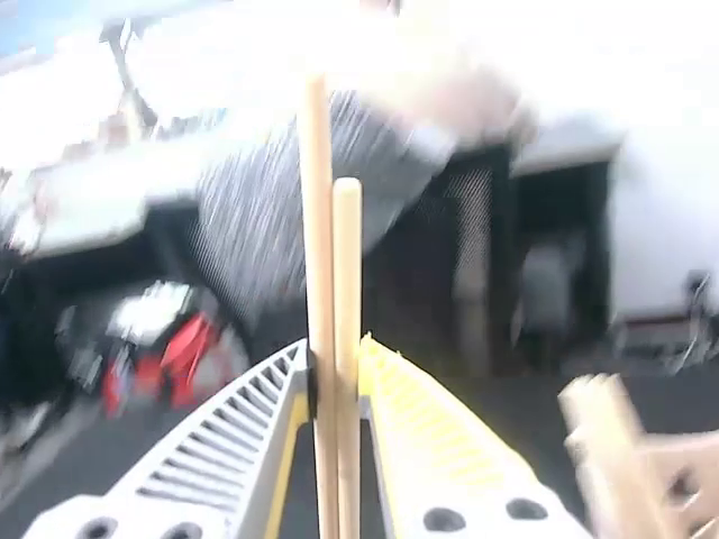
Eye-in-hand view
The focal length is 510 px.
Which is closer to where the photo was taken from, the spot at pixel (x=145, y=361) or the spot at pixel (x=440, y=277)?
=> spot at pixel (x=440, y=277)
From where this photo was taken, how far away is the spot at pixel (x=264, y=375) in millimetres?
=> 117
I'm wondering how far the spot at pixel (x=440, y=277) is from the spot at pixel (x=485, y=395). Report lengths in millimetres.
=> 138
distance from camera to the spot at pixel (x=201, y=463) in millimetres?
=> 86
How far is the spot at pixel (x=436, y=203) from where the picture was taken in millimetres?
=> 552
